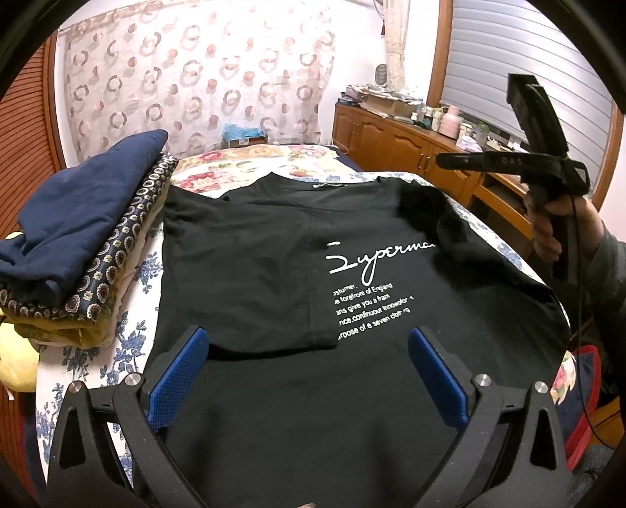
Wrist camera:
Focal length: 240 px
The image puts the black T-shirt at <273, 249> at a depth of 24.6cm.
The image puts the cluttered wooden cabinet at <411, 144> at a depth of 132.4cm.
The image puts the spot at pixel <470, 124> at a depth of 118.9cm.
The image puts the spot at pixel <384, 301> at a depth of 21.5cm.
The image puts the spot at pixel <407, 336> at a depth of 18.7cm.
The image puts the spot at pixel <191, 87> at a depth of 131.9cm.
The image puts the spot at pixel <456, 195> at a depth of 113.8cm.
Of the spot at pixel <291, 260> and the spot at pixel <263, 438>, the one nearer the lens is the spot at pixel <263, 438>.
